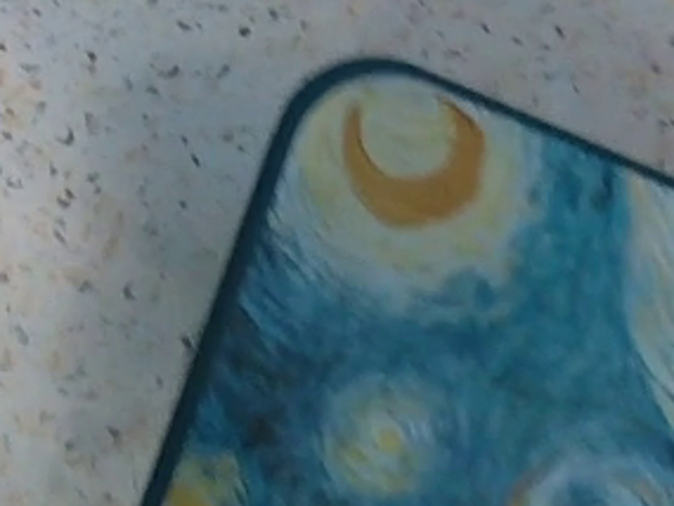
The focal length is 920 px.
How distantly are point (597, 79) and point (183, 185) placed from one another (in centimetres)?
9.9

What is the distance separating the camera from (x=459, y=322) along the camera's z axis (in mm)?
121

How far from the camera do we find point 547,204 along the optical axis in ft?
0.415

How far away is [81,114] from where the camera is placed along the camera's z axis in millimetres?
193

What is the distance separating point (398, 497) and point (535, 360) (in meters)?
0.026

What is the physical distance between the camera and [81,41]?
19.6 centimetres

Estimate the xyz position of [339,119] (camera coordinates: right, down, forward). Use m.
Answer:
(0.000, -0.017, 0.123)

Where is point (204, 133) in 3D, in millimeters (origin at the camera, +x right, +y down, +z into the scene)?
(-28, -24, 197)

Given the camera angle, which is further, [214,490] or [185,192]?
[185,192]

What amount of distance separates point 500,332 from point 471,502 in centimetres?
2.3

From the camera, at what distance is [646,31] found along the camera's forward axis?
224 millimetres

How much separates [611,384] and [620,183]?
28 millimetres

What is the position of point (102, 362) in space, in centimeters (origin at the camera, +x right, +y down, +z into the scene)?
(-4.7, 2.2, 18.3)

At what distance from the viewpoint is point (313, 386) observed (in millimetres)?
115

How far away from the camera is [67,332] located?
0.183m

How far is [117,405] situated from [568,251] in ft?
0.325

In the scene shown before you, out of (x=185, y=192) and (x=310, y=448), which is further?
(x=185, y=192)

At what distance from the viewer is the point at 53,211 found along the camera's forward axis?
0.615 ft

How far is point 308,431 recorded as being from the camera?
0.114 m
